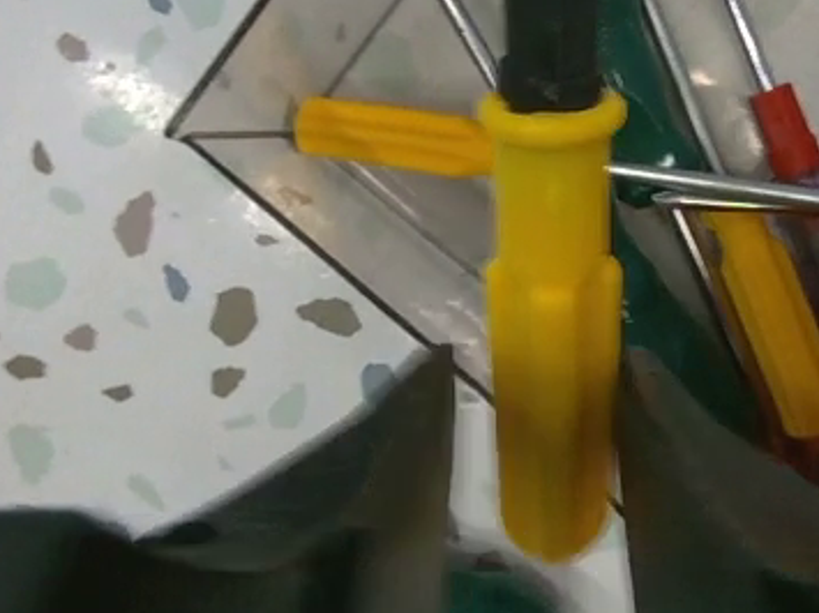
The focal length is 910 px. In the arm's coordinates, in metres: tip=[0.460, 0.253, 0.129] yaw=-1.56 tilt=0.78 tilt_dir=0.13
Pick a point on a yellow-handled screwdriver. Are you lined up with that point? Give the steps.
Yellow-handled screwdriver: at (547, 261)
Where the gripper would land if lowered vertically: (533, 362)
Gap right in the image: about 0.004 m
Gap up in the image: about 0.019 m
Image right, in the arm's axes = (cos(yaw), sin(yaw)) = (cos(-1.56), sin(-1.56)) = (0.011, -1.000)
Image up, in the arm's axes = (-sin(yaw), cos(yaw)) = (1.000, 0.011)
Move = gap right * image right + gap up * image up = 0.004 * (0.011, -1.000) + 0.019 * (1.000, 0.011) = (0.019, -0.004) m
Goal = tip + move = (0.460, 0.253) + (0.019, -0.004) = (0.479, 0.249) m
Distance to move = sqrt(0.019^2 + (-0.004)^2) = 0.019 m
Lined up (within 0.02 m)? 0.019 < 0.02, so yes
